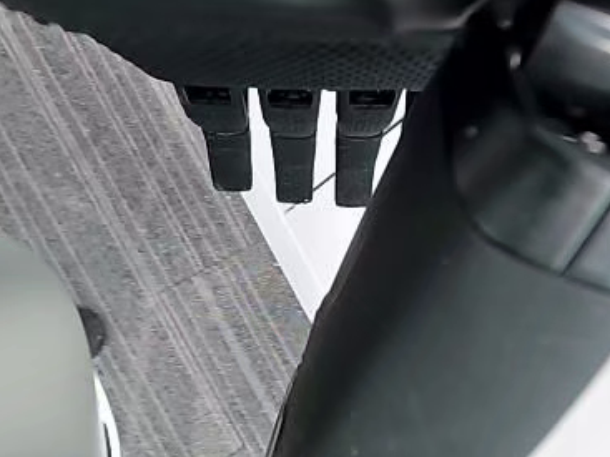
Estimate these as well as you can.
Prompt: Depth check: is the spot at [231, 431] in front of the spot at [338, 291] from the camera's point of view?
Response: no

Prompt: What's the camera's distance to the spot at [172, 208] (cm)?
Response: around 63.7 cm

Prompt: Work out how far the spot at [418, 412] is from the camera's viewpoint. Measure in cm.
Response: around 5.8 cm

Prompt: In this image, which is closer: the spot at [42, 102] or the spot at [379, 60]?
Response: the spot at [379, 60]

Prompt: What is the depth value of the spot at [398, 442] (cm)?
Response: around 6.1 cm

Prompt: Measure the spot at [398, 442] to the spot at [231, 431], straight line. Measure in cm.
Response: around 60.0 cm

